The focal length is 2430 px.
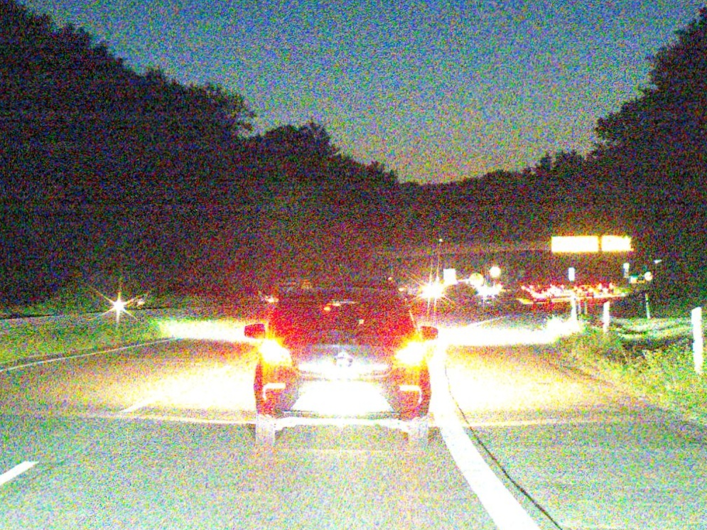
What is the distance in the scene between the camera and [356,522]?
1555cm

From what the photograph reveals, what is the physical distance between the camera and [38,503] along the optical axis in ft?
53.8

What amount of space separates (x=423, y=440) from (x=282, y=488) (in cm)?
360

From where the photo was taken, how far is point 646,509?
16.9 metres

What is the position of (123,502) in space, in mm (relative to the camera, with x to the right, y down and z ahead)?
(-1579, 1619, 16655)

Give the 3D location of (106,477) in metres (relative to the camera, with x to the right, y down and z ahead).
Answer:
(-1.90, 1.63, 18.69)

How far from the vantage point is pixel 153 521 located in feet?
50.7

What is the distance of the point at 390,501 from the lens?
17.2 meters

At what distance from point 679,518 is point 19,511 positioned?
4.38 m

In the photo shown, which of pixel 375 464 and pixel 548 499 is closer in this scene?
pixel 548 499

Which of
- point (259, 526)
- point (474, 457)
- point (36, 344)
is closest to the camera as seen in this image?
point (259, 526)

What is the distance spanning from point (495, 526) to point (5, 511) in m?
3.18

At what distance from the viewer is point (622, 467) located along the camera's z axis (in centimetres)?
2073

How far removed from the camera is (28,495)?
17.1 metres

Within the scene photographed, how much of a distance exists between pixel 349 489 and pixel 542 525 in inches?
113

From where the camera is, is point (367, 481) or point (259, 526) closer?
point (259, 526)

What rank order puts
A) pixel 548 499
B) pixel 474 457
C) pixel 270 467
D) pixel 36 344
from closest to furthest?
pixel 548 499 → pixel 270 467 → pixel 474 457 → pixel 36 344

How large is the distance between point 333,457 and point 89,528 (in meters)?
6.32

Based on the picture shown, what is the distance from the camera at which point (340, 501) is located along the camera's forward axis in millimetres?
17110

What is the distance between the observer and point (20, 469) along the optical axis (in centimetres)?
1937

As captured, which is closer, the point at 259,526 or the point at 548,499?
the point at 259,526

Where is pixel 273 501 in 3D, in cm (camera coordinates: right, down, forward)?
(-55, 164, 1696)

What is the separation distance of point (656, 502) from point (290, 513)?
115 inches
